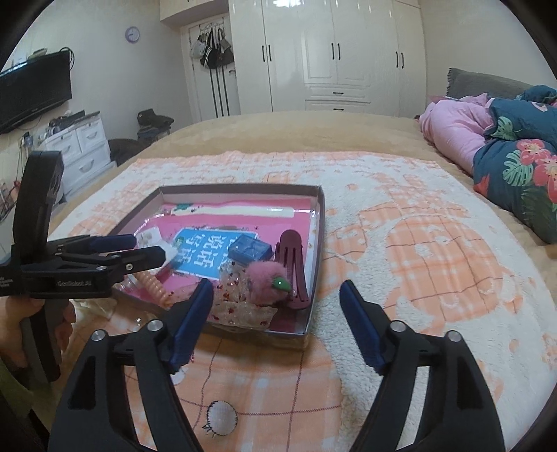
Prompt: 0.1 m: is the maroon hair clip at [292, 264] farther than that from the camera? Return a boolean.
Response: true

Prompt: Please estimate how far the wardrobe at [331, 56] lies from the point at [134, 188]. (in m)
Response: I get 2.476 m.

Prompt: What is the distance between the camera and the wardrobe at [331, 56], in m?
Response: About 1.773 m.

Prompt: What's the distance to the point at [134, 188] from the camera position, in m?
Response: About 0.466 m.

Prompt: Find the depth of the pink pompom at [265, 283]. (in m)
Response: Its depth is about 0.157 m.

